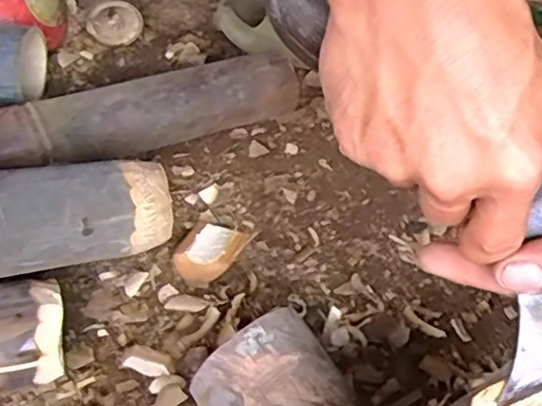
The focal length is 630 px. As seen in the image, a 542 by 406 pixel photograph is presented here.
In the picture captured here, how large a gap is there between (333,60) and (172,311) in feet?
0.780

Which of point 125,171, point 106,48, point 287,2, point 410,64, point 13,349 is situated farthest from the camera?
point 106,48

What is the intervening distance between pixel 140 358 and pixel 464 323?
217 mm

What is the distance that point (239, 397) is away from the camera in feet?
1.090

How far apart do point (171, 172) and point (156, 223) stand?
14.2 cm

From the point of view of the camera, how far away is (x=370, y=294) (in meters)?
0.447

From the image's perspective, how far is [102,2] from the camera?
1.907 ft

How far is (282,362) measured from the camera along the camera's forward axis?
13.27 inches

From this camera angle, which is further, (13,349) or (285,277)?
(285,277)

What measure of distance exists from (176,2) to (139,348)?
1.467 ft

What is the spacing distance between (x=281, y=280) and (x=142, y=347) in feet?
0.348

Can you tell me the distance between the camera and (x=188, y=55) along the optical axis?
0.621m

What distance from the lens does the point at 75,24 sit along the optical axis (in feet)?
2.043

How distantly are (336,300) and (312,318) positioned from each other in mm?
24

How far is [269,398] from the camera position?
0.328 metres

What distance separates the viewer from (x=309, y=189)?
515 mm

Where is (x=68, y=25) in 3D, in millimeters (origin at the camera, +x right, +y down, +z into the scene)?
(-204, -179, 618)

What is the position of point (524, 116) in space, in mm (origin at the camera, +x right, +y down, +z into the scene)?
(87, -30, 216)

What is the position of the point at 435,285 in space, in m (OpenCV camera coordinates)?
(0.118, 0.059, 0.458)

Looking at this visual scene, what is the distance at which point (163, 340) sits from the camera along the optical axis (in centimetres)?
40.6

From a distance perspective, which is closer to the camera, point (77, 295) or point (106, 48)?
point (77, 295)

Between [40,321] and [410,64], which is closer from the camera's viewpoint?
[410,64]

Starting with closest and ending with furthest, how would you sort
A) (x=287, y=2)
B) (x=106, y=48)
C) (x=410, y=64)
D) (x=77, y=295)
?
(x=410, y=64)
(x=287, y=2)
(x=77, y=295)
(x=106, y=48)
